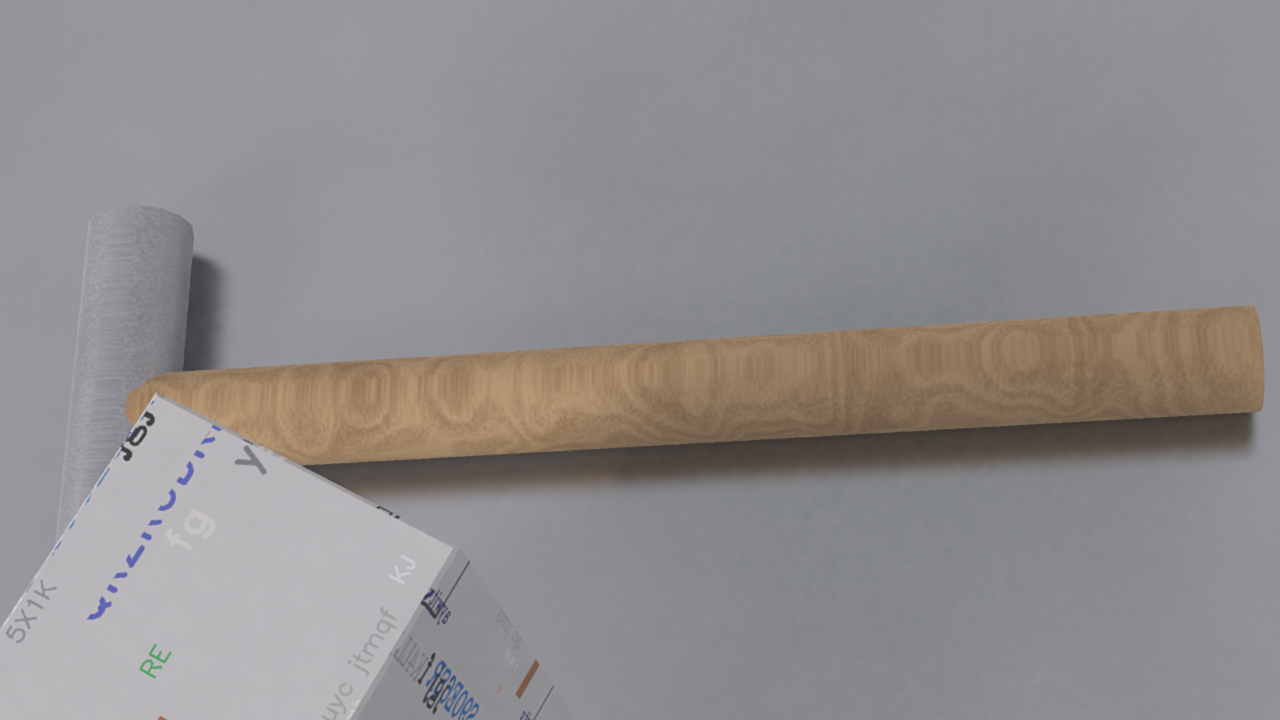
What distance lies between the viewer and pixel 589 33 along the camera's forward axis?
2.055 feet

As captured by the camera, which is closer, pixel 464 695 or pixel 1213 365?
pixel 464 695

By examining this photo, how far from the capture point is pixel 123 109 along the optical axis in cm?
63.9

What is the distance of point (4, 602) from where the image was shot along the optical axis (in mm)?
586

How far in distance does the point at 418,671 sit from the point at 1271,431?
0.238 metres

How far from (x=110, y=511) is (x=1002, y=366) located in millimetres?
219

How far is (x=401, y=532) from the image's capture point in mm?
409

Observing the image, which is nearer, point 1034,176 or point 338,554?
point 338,554

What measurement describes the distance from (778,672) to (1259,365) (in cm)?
13.1

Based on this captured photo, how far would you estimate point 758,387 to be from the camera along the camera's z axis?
1.809ft

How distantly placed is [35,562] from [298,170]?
0.404ft

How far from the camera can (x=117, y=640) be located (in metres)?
0.409

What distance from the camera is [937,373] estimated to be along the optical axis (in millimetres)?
546

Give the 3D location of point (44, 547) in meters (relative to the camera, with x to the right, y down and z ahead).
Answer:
(-0.150, 0.047, 0.590)

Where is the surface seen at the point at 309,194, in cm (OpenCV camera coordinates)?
(-8.7, -4.4, 61.9)

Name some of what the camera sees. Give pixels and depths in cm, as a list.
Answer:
- hammer (624, 377): 55.7 cm

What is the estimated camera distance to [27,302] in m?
0.619

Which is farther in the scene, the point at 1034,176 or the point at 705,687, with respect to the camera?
the point at 1034,176
